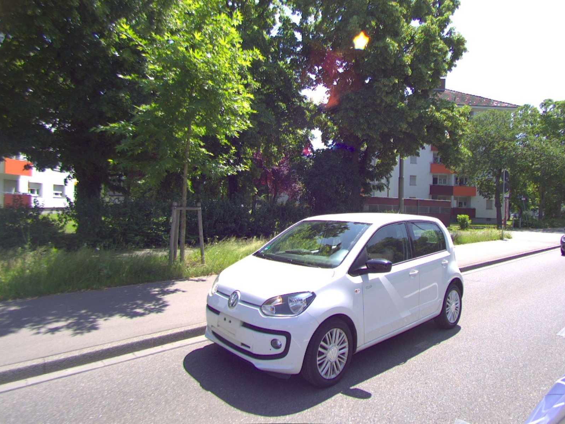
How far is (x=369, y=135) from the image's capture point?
47.3 ft

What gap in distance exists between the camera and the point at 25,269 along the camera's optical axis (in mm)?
5494

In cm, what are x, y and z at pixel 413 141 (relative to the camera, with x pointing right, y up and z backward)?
(639, 331, -1697)

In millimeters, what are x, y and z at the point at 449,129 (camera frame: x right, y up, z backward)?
(7902, 3735, -16429)

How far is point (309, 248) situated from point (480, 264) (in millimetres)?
7743

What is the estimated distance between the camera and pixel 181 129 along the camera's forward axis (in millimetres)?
7765

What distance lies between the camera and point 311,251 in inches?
194

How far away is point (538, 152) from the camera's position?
29.8 metres

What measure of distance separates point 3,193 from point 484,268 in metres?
33.8

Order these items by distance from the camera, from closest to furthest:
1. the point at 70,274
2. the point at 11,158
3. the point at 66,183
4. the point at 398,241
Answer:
the point at 398,241 < the point at 70,274 < the point at 11,158 < the point at 66,183

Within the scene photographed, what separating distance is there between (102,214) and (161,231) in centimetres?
171

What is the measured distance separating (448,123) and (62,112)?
14.4 meters

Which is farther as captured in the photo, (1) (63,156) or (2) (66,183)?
(2) (66,183)

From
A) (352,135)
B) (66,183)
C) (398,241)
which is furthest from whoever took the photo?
(352,135)

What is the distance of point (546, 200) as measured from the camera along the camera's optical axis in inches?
1391

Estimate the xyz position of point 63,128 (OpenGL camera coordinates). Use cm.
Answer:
(-767, 283, -1235)

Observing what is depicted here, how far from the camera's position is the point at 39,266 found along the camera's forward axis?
559 cm

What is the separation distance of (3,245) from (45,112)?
4.53 m

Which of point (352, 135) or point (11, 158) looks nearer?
point (11, 158)

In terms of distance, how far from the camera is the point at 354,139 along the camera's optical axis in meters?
18.7

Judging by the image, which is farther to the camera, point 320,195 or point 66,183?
point 320,195

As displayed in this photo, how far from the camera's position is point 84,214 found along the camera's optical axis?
31.8ft

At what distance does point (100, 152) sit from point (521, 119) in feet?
115
